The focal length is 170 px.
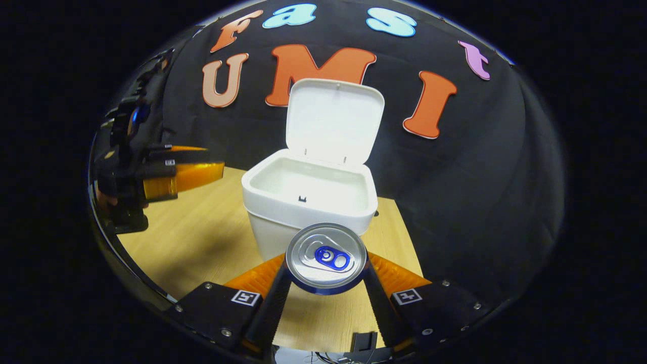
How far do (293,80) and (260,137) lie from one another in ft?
0.90

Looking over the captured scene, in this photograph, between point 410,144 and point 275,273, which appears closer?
point 275,273

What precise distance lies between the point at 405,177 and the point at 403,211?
0.728ft

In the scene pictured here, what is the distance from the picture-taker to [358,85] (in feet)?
0.76

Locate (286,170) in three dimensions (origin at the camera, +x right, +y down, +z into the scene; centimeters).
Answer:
(-8.0, -4.0, 33.8)

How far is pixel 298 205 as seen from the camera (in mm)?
184

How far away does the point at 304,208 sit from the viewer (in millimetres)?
183

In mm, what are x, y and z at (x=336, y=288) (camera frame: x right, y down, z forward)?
(9, 87, 99)

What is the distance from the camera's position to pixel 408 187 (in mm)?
602

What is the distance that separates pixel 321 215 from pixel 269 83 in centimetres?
49.9

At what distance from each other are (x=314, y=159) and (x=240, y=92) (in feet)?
1.40

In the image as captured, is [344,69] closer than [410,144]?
Yes

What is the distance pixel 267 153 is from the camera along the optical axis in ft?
1.99

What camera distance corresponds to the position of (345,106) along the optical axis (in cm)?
26.3

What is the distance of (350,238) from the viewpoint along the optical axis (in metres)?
0.13

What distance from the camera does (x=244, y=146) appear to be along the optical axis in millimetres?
592

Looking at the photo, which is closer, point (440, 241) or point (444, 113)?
point (444, 113)
